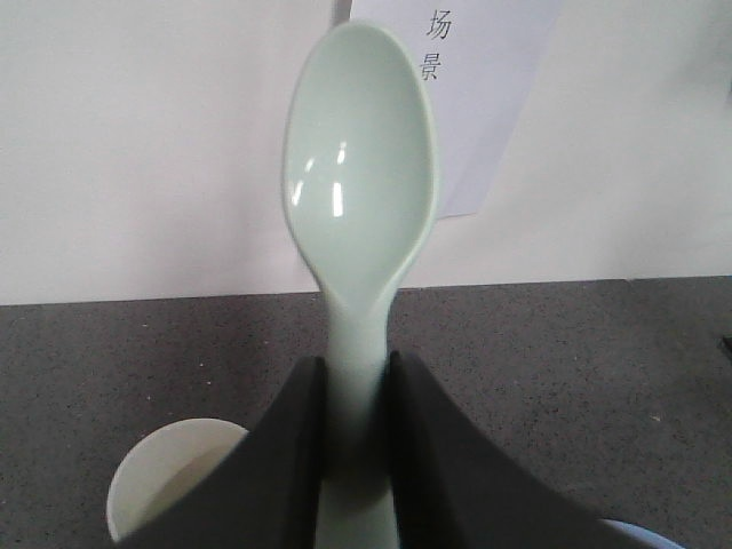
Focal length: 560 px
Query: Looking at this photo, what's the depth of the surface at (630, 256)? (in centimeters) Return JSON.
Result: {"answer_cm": 70.7}
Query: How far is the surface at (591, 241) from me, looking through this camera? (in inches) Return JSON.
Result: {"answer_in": 26.5}
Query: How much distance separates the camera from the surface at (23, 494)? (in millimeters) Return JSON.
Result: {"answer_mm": 423}
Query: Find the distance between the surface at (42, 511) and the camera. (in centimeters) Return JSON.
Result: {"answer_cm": 41.6}
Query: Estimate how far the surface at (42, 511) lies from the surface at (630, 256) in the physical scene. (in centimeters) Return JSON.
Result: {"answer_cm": 66.1}
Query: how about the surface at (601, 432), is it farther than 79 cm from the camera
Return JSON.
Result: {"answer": false}
